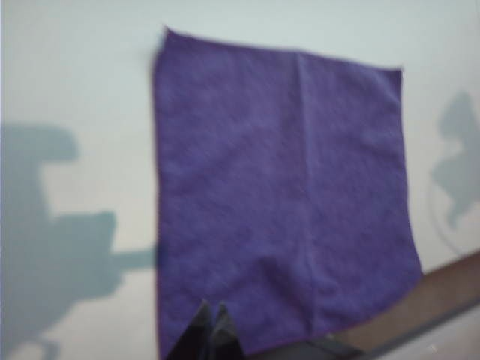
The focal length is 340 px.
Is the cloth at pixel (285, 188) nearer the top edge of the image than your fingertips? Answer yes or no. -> yes
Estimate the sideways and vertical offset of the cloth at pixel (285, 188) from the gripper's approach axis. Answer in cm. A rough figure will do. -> right by 5 / down by 9
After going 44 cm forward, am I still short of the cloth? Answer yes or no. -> no
